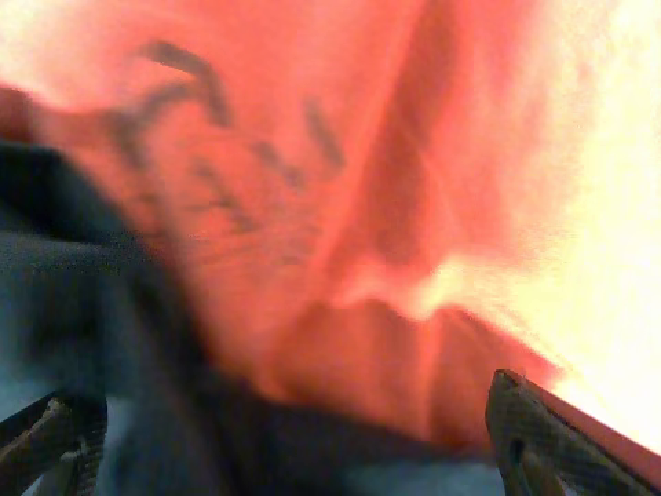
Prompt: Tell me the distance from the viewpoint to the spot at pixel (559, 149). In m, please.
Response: 0.132 m

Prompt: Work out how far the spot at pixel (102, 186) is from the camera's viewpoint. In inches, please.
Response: 5.2 in

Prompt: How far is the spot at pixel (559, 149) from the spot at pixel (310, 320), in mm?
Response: 88 mm

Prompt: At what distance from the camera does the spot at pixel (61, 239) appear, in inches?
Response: 5.1 in

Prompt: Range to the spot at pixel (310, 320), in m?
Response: 0.139 m

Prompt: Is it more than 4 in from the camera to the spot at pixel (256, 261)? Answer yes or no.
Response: yes

